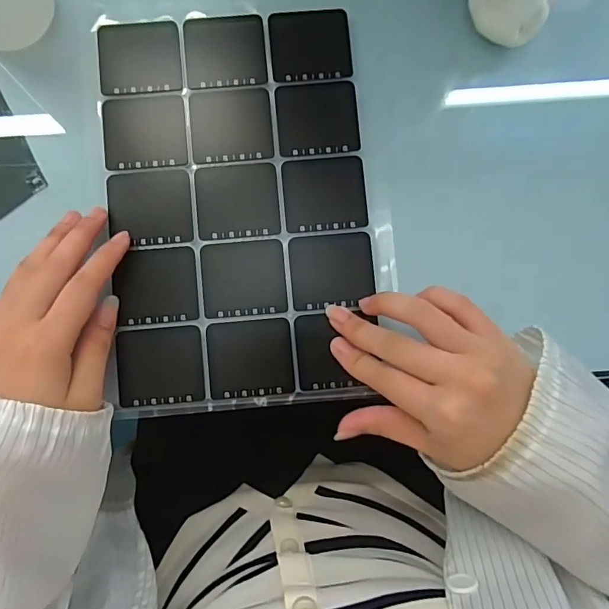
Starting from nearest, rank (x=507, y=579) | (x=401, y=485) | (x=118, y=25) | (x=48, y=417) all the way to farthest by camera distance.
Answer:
(x=48, y=417) → (x=507, y=579) → (x=118, y=25) → (x=401, y=485)

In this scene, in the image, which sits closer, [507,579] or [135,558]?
[507,579]

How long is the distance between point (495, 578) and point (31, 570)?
0.859ft

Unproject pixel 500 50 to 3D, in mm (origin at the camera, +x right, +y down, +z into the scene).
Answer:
(141, -185, 341)

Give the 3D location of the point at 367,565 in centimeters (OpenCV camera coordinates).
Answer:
(4.2, 17.8, 32.3)

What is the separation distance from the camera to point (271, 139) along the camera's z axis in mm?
311

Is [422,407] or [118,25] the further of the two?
[118,25]

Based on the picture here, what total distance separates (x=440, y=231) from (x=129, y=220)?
1.310 feet

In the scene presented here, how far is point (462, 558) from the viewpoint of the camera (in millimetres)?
292

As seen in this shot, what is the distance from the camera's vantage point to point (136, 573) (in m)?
0.338

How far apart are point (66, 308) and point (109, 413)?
0.068 meters

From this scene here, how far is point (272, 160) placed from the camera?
310mm

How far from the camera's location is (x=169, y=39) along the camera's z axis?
308 mm

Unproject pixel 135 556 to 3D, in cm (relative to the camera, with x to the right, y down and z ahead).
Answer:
(-13.2, 19.6, 35.4)

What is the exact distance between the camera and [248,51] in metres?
0.313

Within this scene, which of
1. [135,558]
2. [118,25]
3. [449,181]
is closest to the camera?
[118,25]

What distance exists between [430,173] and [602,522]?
0.424 metres

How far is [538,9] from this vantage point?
301 millimetres

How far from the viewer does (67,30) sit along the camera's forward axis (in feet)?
0.998

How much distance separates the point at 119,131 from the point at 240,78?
0.297 feet

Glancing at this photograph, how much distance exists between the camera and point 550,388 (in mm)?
256

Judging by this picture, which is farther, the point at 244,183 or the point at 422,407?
the point at 244,183

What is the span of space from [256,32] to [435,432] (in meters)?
0.285
